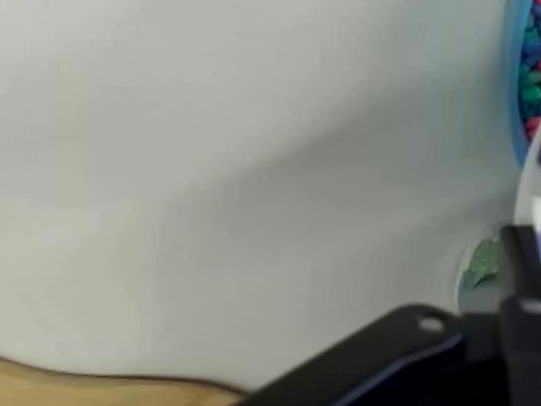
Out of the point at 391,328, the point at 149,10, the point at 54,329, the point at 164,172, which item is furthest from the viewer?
the point at 54,329

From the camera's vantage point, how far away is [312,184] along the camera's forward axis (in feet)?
0.98

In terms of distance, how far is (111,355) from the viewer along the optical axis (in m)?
0.33

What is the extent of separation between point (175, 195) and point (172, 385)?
9.2 centimetres

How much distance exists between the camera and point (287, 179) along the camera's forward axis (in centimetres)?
29.6

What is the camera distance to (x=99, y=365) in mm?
326

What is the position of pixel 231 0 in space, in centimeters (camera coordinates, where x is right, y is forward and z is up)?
(-1.3, 26.0, 7.0)

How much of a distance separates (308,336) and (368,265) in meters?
0.04

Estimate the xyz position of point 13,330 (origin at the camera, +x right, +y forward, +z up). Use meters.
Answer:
(-0.099, 0.311, -0.051)

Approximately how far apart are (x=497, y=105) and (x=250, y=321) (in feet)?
0.47

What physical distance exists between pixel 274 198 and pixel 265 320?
62mm

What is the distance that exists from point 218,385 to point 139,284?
66 mm

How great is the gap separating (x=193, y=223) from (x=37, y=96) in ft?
0.24

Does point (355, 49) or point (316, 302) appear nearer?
point (355, 49)

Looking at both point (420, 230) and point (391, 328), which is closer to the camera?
point (391, 328)

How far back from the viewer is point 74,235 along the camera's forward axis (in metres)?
0.29

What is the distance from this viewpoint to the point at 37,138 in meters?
0.27

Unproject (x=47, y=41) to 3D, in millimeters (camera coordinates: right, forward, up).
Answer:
(-72, 258, 53)

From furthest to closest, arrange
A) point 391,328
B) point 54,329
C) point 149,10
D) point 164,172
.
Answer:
point 54,329, point 164,172, point 149,10, point 391,328

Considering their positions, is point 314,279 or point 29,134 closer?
point 29,134

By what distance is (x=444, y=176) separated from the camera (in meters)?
0.31

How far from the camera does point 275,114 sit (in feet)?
0.93

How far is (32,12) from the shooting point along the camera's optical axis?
253 millimetres
